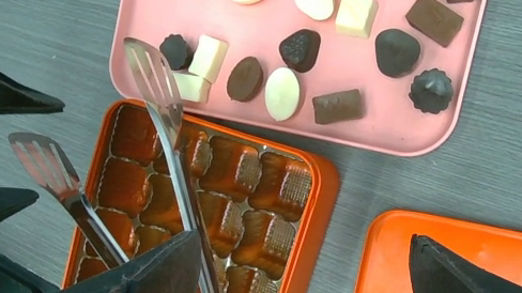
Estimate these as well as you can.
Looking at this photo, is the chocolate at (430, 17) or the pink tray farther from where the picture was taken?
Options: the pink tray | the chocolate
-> the pink tray
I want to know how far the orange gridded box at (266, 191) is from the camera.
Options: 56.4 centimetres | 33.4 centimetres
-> 33.4 centimetres
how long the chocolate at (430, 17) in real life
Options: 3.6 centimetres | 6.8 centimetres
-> 3.6 centimetres
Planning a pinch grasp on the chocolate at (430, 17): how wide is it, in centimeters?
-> 2.2 centimetres
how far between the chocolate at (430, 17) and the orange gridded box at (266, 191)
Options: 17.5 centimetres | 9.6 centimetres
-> 17.5 centimetres
